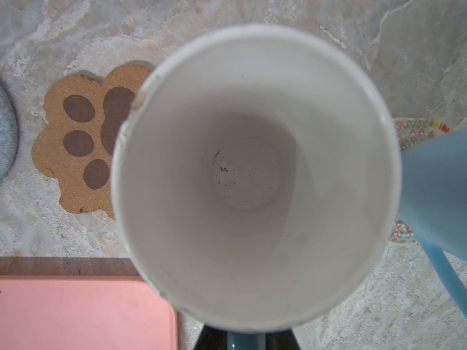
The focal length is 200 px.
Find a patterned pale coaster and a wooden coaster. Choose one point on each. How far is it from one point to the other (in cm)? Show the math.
Patterned pale coaster: pixel (414, 131), depth ≈ 17.5 cm
Wooden coaster: pixel (86, 106), depth ≈ 16.6 cm
Gap in the image plane ≈ 27.4 cm
Depth gap = 17.5 − 16.6 = 0.9 cm
Distance = √(gap in the image plane² + depth gap²) = √(27.4² + 0.9²) = 27.4 cm
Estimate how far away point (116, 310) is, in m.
0.19
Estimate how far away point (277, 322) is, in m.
0.06
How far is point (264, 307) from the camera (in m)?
0.07
